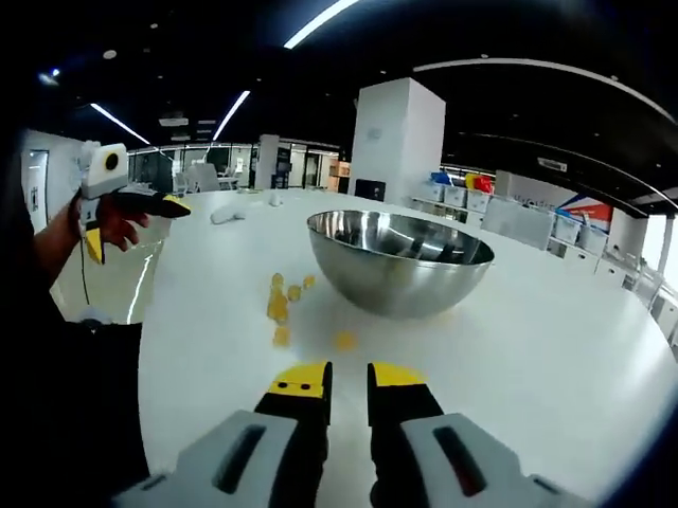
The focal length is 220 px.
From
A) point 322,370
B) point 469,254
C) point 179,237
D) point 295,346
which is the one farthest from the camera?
point 179,237

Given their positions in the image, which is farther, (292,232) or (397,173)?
(397,173)

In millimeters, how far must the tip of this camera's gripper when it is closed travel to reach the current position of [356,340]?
69

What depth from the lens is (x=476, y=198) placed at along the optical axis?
2140mm

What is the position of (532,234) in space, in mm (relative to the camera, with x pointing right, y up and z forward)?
(1092, 124, 1002)

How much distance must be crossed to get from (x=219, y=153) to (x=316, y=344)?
730.2 centimetres

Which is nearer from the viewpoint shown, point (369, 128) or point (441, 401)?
point (441, 401)

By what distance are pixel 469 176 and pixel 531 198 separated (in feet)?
18.228

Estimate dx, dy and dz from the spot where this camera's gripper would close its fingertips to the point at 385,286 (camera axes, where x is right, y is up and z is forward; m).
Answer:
(0.015, 0.032, 0.034)

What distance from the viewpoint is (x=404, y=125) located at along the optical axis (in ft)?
8.634

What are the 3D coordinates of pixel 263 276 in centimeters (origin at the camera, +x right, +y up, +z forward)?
(-11.8, -3.0, 28.9)

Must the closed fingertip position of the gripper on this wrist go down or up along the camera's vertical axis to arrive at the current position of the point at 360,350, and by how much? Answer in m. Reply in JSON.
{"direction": "down", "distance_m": 0.027}

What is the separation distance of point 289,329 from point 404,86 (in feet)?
11.402

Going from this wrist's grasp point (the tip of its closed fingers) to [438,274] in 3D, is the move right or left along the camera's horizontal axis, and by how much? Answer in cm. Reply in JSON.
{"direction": "right", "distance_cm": 5.1}

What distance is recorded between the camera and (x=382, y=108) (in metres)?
2.811

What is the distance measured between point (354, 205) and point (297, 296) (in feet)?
2.829

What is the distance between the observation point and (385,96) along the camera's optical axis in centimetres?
273.6

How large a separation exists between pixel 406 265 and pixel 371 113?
3635mm

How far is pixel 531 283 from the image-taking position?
0.362m

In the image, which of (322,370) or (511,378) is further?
(511,378)

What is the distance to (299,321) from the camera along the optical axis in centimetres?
21.0

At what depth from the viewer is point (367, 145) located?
316.9cm

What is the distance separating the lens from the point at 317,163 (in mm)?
5911

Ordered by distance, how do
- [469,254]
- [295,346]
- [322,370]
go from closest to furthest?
[322,370]
[295,346]
[469,254]

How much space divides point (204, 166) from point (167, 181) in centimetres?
526.7

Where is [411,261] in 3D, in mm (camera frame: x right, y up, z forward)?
(41, -5, 144)

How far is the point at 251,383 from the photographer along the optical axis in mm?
130
